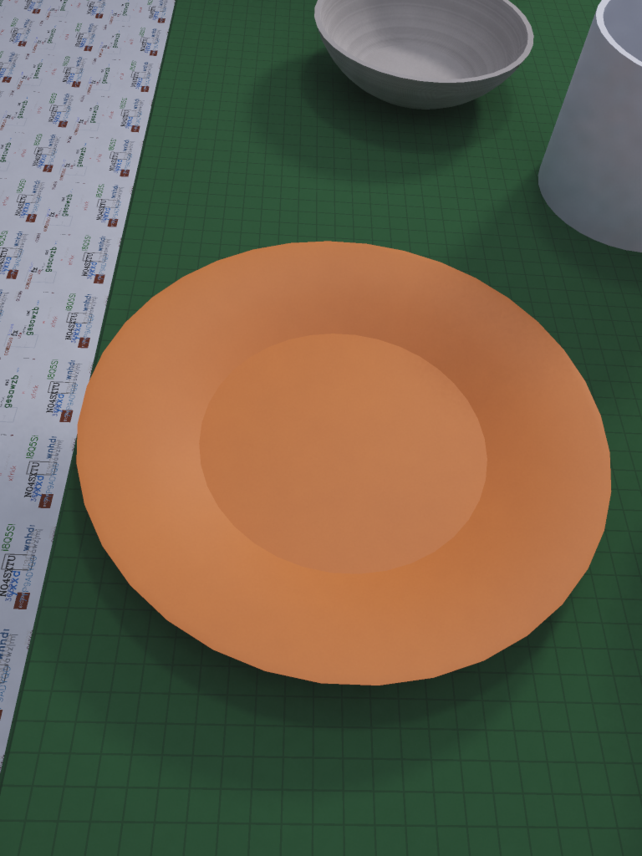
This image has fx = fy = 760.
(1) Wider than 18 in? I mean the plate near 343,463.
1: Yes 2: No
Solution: 2: No
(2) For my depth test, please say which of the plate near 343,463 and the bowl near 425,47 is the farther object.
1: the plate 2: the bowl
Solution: 2: the bowl
